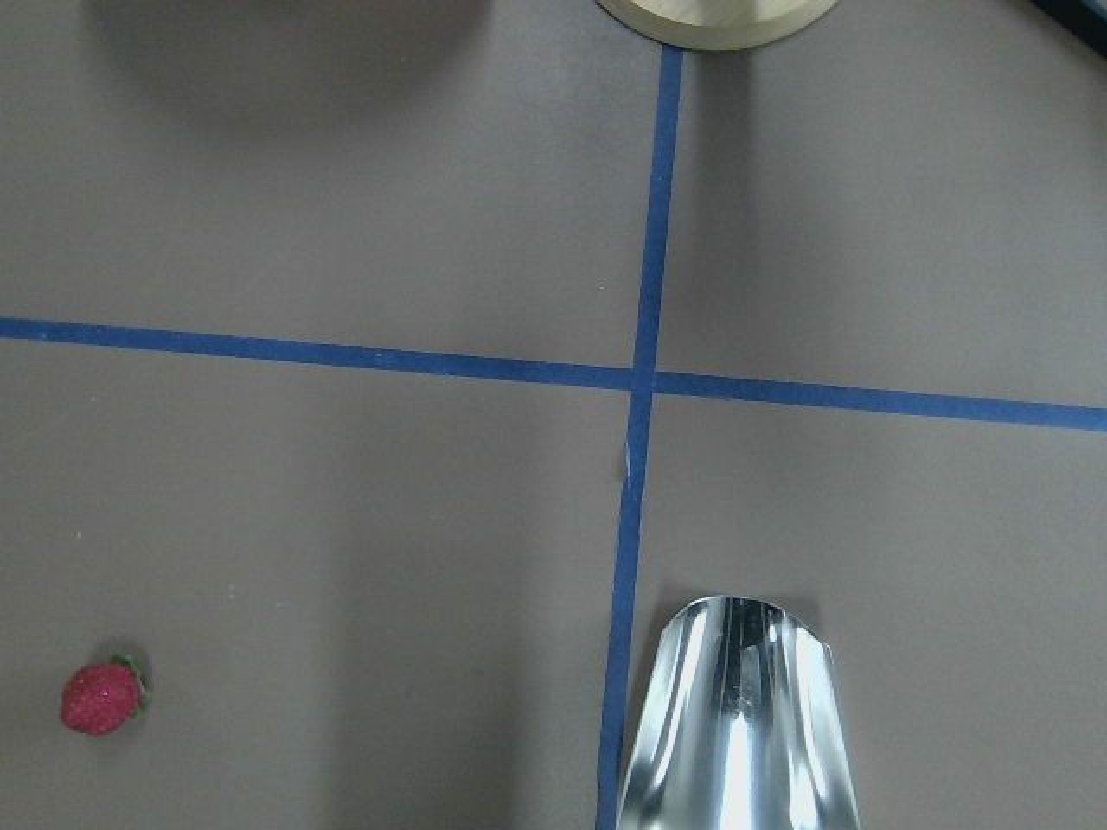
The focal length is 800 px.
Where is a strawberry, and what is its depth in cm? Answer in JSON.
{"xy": [106, 695], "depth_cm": 34.5}
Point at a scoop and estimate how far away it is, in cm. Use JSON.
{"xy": [739, 747], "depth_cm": 33.3}
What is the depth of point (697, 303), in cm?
36.4
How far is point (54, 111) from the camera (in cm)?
38.9
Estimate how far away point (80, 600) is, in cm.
37.3
